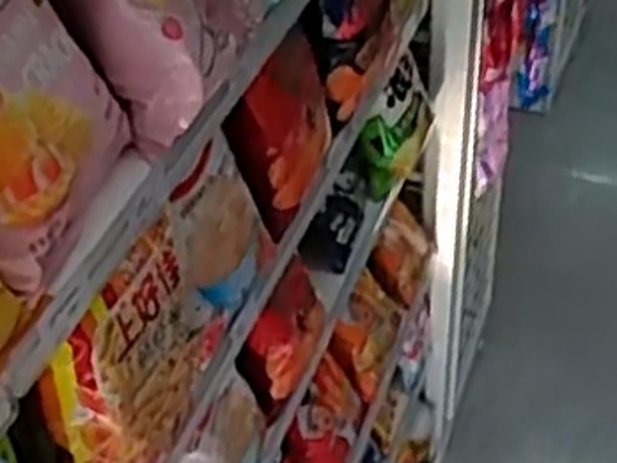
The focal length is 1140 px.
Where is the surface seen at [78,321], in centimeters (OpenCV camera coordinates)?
(-12.9, 5.1, 64.3)

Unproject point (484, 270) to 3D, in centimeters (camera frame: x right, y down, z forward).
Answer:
(30.8, 6.8, 199.8)

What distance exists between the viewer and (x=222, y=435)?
0.973 m

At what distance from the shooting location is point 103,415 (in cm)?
70.3

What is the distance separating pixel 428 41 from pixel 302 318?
0.470 metres

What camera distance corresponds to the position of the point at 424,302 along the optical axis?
1630mm

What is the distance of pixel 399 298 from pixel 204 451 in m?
0.630

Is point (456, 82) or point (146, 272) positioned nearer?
point (146, 272)

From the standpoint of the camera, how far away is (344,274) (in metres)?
1.304

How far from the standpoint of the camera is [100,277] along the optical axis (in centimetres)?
67.3

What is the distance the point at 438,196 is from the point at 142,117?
89.5 centimetres

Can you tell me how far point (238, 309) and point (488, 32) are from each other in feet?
2.341

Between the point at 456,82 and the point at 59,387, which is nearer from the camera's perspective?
the point at 59,387

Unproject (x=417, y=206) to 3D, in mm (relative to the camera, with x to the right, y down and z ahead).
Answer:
(153, -35, 1601)

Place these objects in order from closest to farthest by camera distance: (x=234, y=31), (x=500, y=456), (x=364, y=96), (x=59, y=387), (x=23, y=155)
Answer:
(x=23, y=155) < (x=59, y=387) < (x=234, y=31) < (x=364, y=96) < (x=500, y=456)

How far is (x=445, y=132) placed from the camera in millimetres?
1518

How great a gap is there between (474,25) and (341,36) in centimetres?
42.7

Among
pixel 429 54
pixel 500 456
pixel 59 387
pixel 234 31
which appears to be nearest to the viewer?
pixel 59 387

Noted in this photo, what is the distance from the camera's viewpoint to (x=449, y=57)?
1.471 meters

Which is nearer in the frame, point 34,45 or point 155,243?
point 34,45

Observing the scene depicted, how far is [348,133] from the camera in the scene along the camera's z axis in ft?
3.790

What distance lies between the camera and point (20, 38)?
627 mm

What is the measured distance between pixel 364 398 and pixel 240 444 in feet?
1.352
